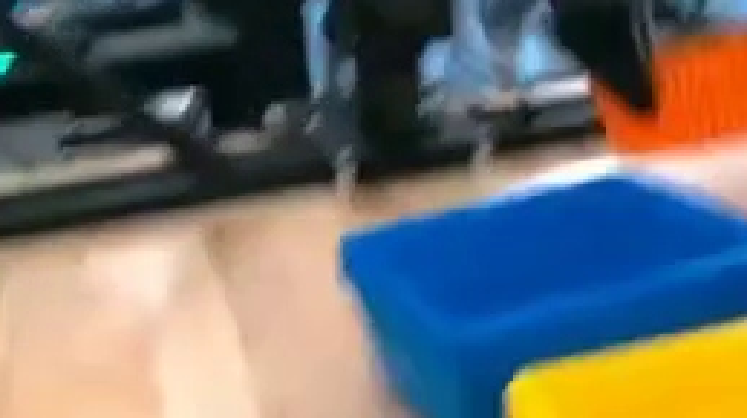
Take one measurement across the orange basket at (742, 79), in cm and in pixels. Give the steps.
True size ≈ 5.4 cm
Edge pixels: (710, 32), (730, 134)
Size in the image = √((730 − 710)² + (134 − 32)²) = 104 px
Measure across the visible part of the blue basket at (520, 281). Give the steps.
True size ≈ 15.8 cm
Edge pixels: (387, 370), (691, 193)
Size in the image = √((691 − 387)² + (370 − 193)²) = 352 px
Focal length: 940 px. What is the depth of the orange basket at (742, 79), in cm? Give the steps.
Depth = focal length × true size ÷ size in the image = 940 × 5.4 ÷ 104 = 48.8 cm
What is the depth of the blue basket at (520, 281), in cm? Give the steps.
Depth = focal length × true size ÷ size in the image = 940 × 15.8 ÷ 352 = 42.2 cm
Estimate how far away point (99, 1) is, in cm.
111.8
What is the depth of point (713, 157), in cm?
66.2
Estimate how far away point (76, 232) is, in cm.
68.8
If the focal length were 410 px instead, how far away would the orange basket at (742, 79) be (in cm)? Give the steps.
Depth = focal length × true size ÷ size in the image = 410 × 5.4 ÷ 104 = 21.3 cm
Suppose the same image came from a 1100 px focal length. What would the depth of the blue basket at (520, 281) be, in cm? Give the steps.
Depth = focal length × true size ÷ size in the image = 1100 × 15.8 ÷ 352 = 49.4 cm
